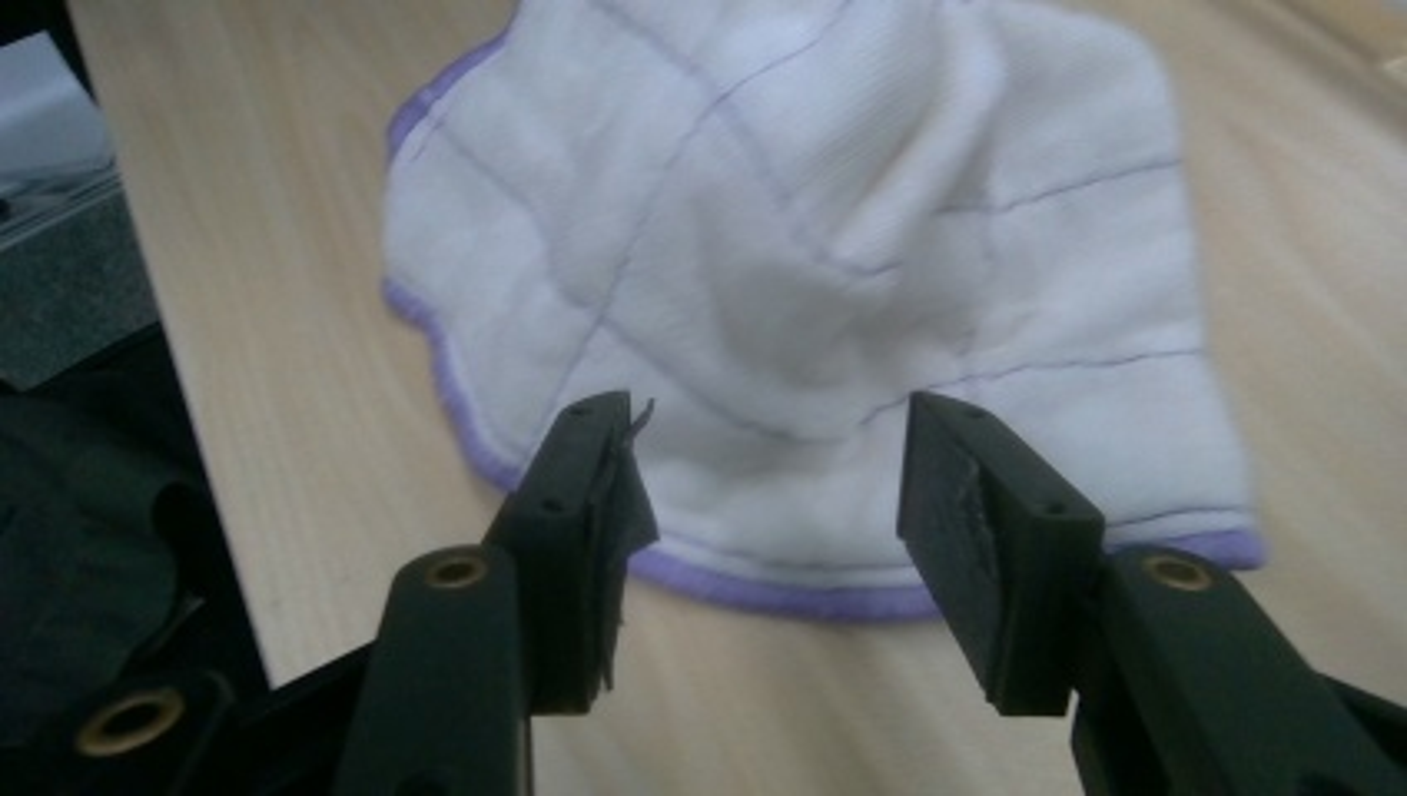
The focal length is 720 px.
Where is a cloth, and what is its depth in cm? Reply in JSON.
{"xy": [768, 210], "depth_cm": 13.2}
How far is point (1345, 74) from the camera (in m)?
0.184
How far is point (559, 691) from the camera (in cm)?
7.2
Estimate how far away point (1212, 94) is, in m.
0.186
